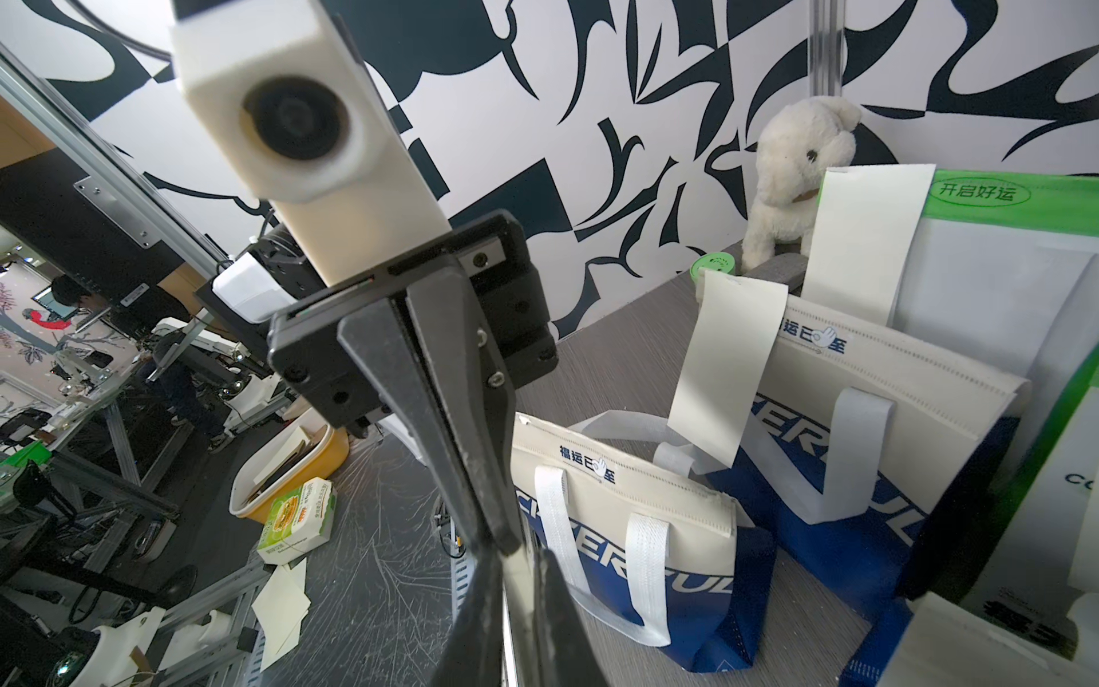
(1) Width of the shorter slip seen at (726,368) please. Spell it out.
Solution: Six centimetres
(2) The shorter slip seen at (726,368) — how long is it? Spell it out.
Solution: Fourteen centimetres
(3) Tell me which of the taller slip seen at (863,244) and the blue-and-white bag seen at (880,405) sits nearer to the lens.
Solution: The blue-and-white bag
